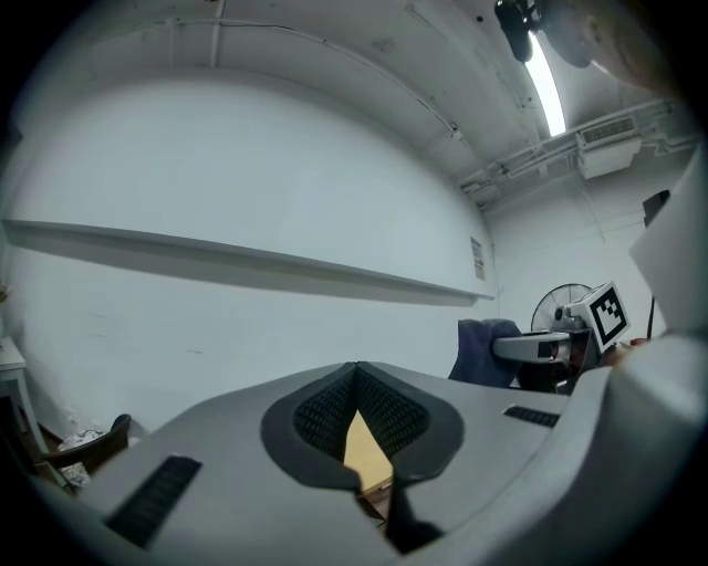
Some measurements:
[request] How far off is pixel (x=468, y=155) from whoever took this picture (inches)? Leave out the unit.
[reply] 64.5
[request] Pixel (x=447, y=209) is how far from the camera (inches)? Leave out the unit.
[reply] 67.5
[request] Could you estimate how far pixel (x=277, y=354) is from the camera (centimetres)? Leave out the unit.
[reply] 79.8
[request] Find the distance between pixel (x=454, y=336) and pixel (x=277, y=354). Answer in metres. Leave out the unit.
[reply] 1.751
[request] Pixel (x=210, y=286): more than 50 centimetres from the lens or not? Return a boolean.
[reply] True
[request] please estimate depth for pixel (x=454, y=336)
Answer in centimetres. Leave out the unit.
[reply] 164.8
